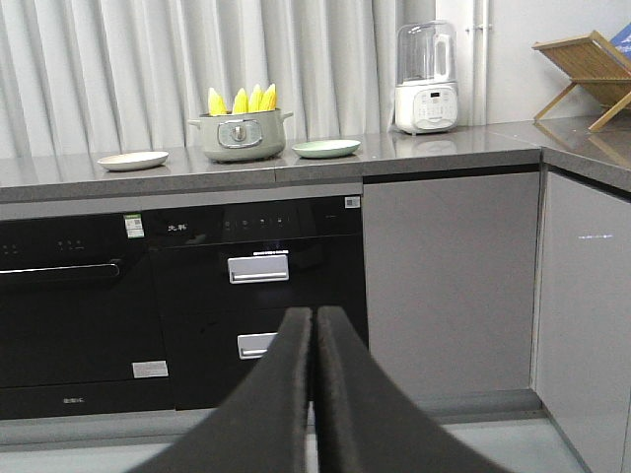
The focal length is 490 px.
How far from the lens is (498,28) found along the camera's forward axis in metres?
1.750

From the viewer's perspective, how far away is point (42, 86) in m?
1.850

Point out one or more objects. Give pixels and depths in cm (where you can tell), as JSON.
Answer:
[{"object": "worktop", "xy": [444, 151]}, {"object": "pot", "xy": [239, 137], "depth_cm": 131.8}]

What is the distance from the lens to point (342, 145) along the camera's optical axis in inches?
55.21

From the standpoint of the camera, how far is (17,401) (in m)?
1.464

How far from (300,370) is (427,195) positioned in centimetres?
124.1

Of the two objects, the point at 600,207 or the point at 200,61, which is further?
the point at 200,61

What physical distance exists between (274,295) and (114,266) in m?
0.435

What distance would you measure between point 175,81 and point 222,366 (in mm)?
1055

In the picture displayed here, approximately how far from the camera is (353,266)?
1.349 m

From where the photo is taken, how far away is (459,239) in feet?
4.342

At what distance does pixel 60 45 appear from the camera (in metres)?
1.784

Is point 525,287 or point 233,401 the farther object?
point 525,287

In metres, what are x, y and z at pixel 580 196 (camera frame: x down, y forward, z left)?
(-0.060, 1.093, -0.585)

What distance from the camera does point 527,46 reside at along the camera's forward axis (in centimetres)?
176.9

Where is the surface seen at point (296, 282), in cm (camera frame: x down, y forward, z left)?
(16.4, 136.3, 5.3)

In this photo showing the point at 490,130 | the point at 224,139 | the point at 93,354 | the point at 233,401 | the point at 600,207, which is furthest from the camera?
the point at 490,130

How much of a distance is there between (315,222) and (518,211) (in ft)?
1.758
